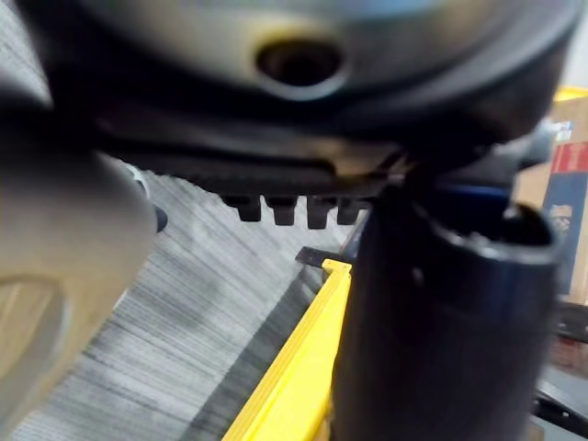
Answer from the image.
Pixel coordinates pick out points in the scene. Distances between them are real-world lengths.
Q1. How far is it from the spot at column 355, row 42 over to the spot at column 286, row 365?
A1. 0.636 metres

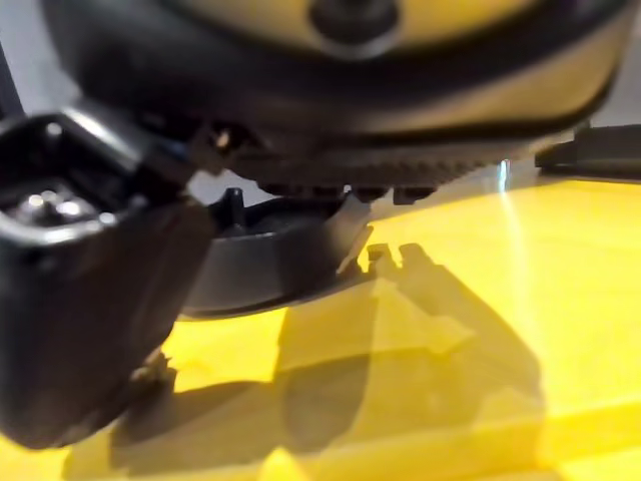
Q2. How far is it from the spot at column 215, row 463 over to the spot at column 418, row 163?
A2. 0.098 metres

